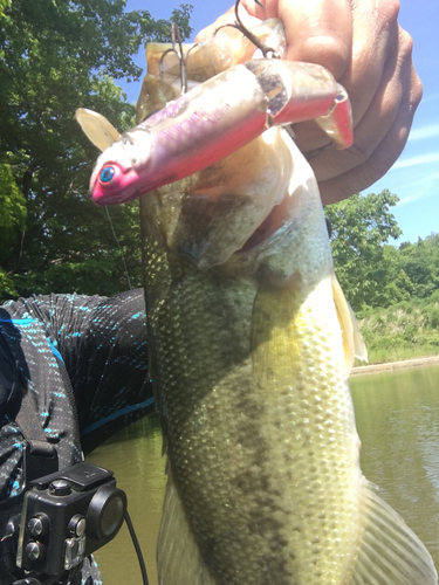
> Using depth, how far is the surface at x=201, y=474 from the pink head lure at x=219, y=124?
22 centimetres
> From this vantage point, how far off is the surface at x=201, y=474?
49 centimetres
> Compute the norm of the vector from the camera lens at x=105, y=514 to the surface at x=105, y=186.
26 centimetres
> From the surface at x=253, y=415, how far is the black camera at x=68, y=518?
15 centimetres
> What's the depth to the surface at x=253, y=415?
47 centimetres
